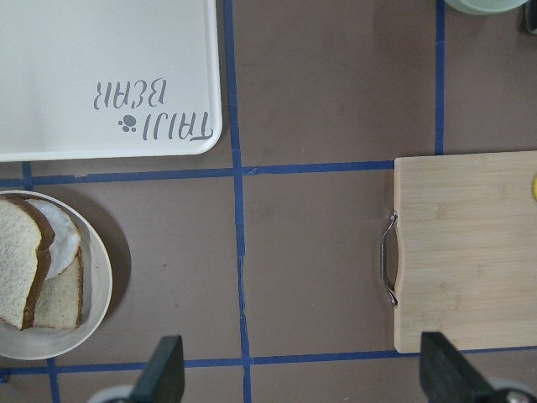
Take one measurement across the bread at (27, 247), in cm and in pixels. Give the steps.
Real size ≈ 14.4 cm
Edge pixels: (27, 202), (27, 327)
Apparent size = 327 - 202 = 125 px
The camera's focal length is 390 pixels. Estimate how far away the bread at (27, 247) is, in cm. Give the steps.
Depth = focal length · real size / apparent size = 390 · 14.4 / 125 = 44.9 cm
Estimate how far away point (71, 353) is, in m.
0.487
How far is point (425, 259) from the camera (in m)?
0.460
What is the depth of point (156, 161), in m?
0.453
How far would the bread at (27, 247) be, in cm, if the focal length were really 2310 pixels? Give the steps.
Depth = focal length · real size / apparent size = 2310 · 14.4 / 125 = 266.1 cm
